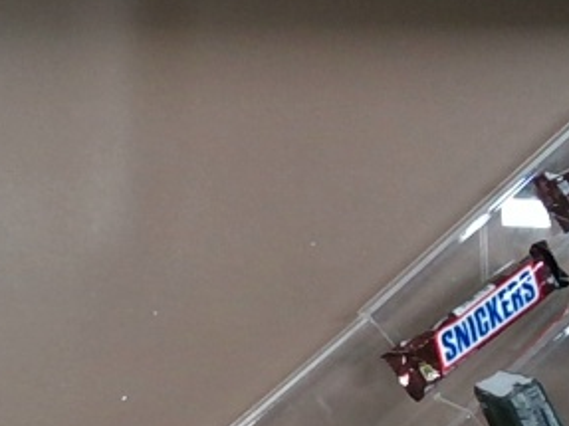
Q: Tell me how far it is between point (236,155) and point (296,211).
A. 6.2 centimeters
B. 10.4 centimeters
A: A
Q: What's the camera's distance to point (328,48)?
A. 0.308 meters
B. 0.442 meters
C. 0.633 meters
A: C
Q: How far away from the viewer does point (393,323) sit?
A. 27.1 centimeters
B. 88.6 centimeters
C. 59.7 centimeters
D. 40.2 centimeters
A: C
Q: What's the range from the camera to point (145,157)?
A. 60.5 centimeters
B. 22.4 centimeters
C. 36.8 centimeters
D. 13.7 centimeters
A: A
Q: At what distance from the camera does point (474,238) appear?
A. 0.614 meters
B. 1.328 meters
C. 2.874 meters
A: A
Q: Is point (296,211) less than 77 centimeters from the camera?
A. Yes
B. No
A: A
